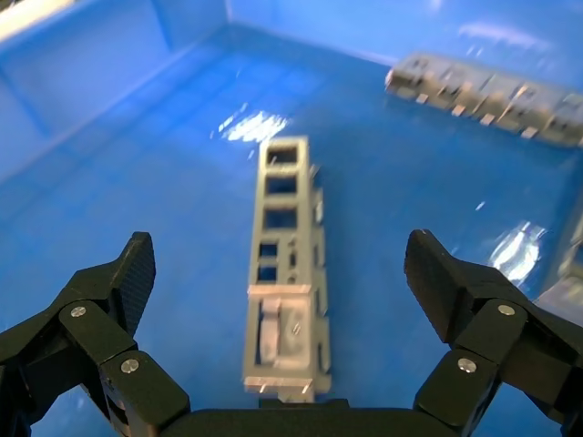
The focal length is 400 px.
Can you tell how far the surface at column 371, row 89 is from the camera? I need it in m. Roughly is fine.
0.28 m.

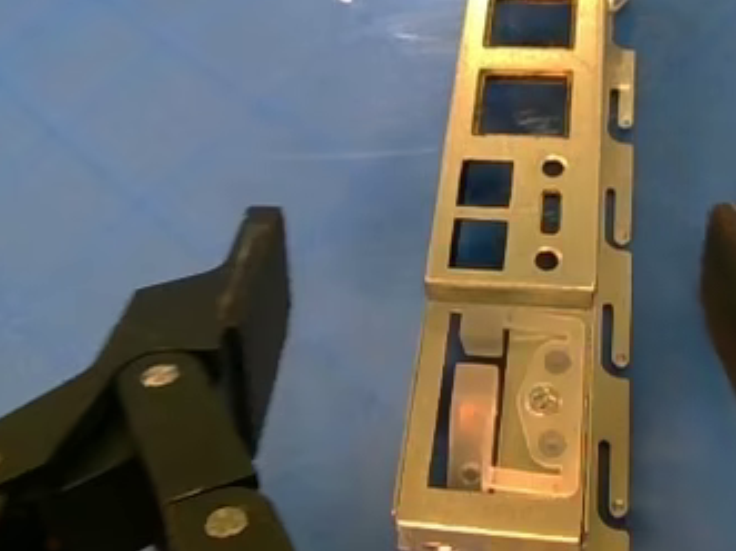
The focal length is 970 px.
Can you tell how far the surface at column 697, row 98 is from the camera? I need it in m. Roughly is fine.
0.19 m.

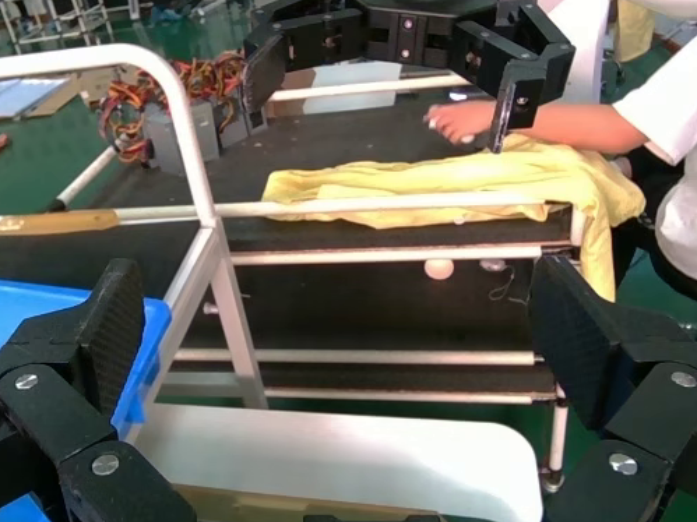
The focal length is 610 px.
Can you tell how far the surface at column 485, row 392 is from the camera? I need it in m. Roughly is fine.
1.34 m.

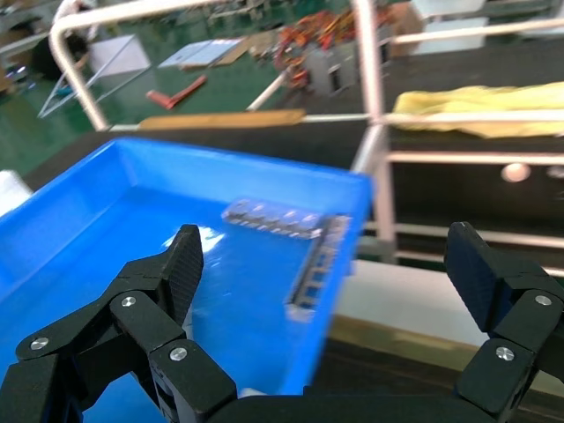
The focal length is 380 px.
Can you tell how far the surface at column 196, row 311 is from the camera? I need it in m. Roughly is fine.
0.38 m.

